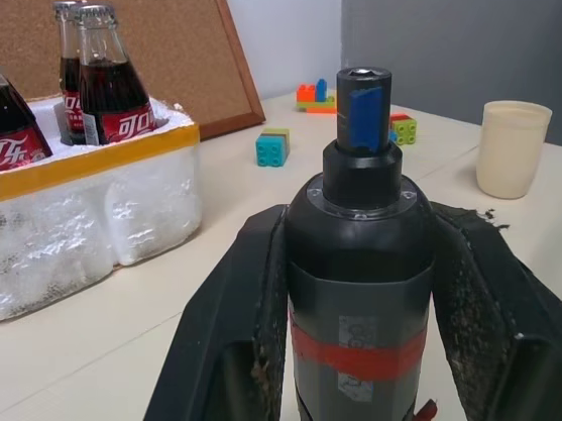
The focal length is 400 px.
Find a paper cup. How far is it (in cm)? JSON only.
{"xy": [515, 125], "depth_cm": 42.8}
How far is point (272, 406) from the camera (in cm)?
6.5
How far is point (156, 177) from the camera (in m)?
0.333
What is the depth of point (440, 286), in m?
0.083
